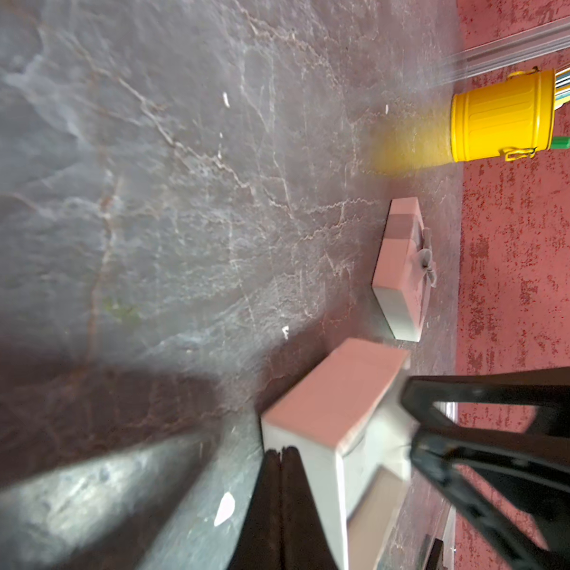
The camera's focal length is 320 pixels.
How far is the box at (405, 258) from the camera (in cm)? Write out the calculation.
Physical span ~ 9.7 cm
Opposite edges: (393, 334), (416, 198)
Apparent span = sqrt((416 - 393)**2 + (334 - 198)**2) = 138 px
Depth = focal length * physical span / apparent span = 320 * 9.7 / 138 = 22.5 cm
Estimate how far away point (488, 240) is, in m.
0.610
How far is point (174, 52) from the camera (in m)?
0.083
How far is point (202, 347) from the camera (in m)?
0.094
